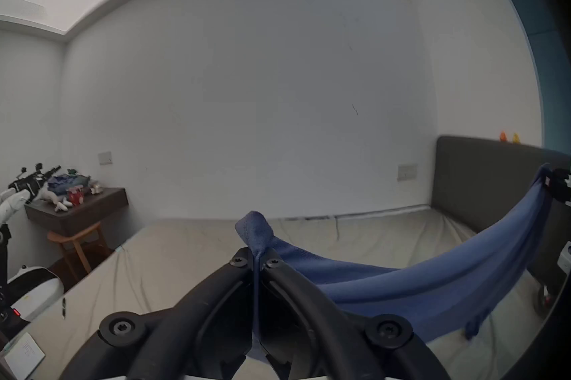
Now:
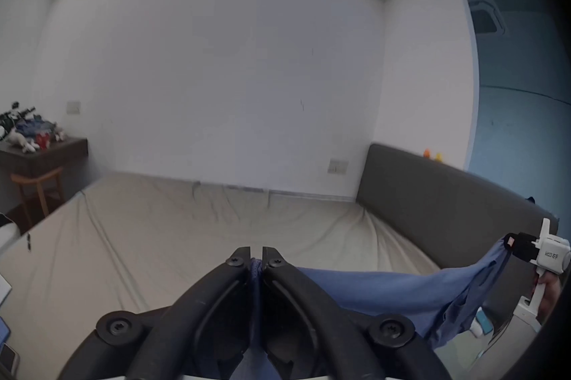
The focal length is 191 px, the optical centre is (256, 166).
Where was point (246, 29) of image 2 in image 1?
[268, 36]
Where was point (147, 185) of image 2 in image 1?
[194, 233]
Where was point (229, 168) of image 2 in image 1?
[285, 199]
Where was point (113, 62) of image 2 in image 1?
[133, 105]
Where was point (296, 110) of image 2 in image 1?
[349, 116]
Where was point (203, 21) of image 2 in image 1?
[217, 39]
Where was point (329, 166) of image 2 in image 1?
[397, 174]
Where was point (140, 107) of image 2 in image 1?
[172, 148]
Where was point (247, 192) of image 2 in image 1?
[310, 223]
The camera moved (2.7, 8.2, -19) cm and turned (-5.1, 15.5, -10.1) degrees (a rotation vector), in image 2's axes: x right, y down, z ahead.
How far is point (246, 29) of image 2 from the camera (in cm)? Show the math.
Match in image 1: (268, 36)
Lens distortion: too large to triangulate
Depth by eye ≈ 106.7 cm
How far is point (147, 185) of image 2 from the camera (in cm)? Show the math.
Match in image 1: (194, 233)
Lens distortion: too large to triangulate
Depth by eye ≈ 110.3 cm
